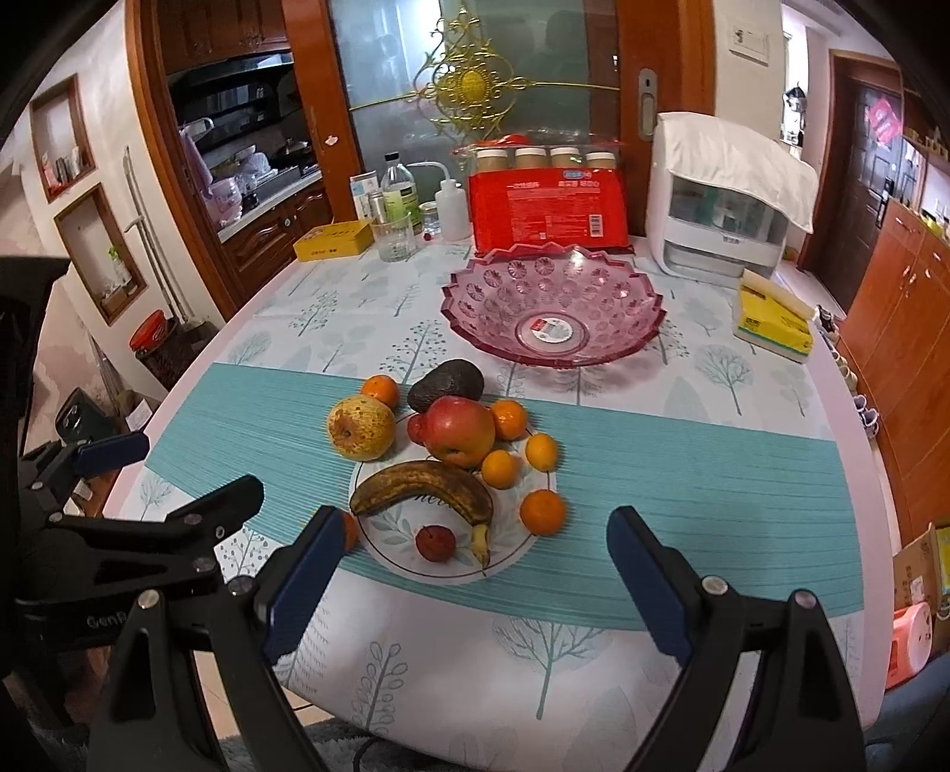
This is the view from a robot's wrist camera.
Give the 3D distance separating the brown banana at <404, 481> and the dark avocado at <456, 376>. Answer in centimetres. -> 11.6 centimetres
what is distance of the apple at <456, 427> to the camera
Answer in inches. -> 12.5 inches
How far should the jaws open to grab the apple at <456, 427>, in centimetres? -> 6.6 centimetres
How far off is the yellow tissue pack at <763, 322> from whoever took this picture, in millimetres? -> 391 millimetres
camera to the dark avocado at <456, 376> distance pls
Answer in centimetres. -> 36.2 centimetres
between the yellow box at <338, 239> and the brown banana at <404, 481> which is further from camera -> the yellow box
